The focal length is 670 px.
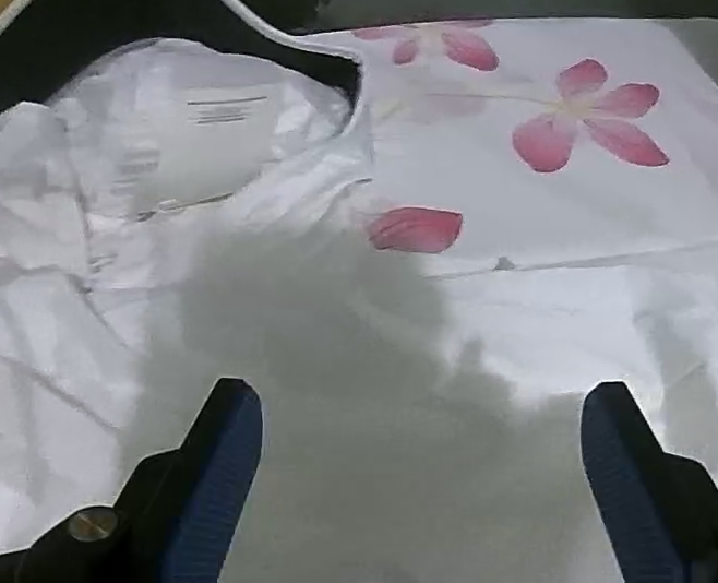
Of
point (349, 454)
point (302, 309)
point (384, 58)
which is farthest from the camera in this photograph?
point (384, 58)

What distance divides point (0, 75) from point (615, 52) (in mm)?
374

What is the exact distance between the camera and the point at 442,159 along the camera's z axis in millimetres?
320

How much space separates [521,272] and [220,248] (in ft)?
0.409

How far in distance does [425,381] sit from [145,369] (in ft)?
0.344

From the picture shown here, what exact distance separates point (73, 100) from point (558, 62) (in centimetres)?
30.5

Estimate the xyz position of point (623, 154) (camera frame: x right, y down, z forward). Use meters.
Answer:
(0.130, -0.067, 0.308)

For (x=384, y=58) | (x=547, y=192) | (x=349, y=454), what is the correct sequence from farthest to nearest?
(x=384, y=58) → (x=547, y=192) → (x=349, y=454)

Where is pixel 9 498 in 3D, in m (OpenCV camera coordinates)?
(-0.128, 0.077, 0.213)

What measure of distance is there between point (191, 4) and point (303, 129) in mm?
95

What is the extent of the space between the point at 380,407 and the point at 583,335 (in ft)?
0.265

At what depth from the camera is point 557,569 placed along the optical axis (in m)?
0.174

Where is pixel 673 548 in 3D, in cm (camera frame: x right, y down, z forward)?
(3.6, 3.1, 6.9)

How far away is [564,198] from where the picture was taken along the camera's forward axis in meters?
0.293

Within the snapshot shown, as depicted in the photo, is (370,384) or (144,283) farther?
(144,283)

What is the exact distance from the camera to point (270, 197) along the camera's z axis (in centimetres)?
29.3

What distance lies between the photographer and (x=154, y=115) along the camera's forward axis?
363 millimetres

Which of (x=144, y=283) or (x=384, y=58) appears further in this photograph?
(x=384, y=58)

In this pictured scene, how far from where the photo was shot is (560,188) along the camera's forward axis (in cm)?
29.7

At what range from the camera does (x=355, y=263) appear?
0.280 meters

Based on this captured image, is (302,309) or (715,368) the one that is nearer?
(715,368)

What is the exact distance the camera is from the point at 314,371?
0.241 meters

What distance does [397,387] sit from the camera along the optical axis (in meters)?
0.233
